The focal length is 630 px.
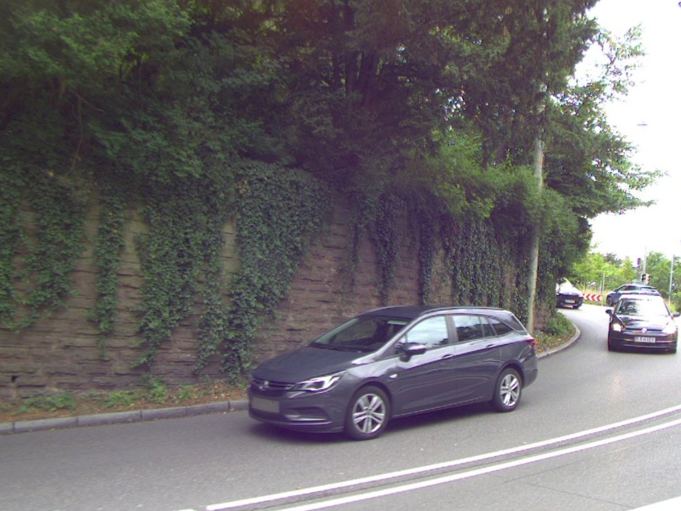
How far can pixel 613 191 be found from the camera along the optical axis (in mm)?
19646

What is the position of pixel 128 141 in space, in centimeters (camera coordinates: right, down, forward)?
(-291, -150, 911)

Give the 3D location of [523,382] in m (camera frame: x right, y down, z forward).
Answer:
(2.76, 1.83, 9.18)

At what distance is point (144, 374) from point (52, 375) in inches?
47.0

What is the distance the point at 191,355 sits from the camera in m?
9.80

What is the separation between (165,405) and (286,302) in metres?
2.76

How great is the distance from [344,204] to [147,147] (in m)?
3.63

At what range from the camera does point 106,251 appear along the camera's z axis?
30.5 feet

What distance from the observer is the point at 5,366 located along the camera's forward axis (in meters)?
8.64

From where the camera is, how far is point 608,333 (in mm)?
16953

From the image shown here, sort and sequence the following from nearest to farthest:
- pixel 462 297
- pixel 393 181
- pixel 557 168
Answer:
pixel 393 181
pixel 462 297
pixel 557 168

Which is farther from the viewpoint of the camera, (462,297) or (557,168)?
(557,168)

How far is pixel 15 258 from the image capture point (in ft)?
29.3

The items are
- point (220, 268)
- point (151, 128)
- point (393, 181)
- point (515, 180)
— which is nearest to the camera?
point (151, 128)

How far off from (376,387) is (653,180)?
1806 cm

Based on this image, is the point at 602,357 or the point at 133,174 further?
the point at 602,357

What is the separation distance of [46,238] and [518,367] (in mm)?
6900

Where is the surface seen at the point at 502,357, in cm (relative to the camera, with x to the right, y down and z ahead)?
(230, 138, 869)

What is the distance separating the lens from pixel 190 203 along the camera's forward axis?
9.97 m

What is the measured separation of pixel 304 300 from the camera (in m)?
11.1

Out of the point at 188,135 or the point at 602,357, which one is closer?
the point at 188,135

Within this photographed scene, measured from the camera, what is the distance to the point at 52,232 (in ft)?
29.8

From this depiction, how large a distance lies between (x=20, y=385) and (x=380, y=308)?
6155 mm
